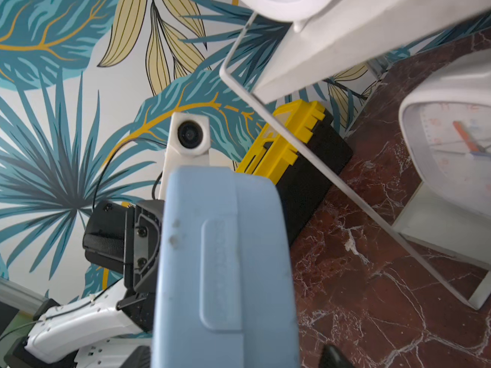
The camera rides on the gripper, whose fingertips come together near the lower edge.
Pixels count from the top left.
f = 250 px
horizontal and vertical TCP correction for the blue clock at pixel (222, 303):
Left: 0.004 metres, then up: 0.034 metres.
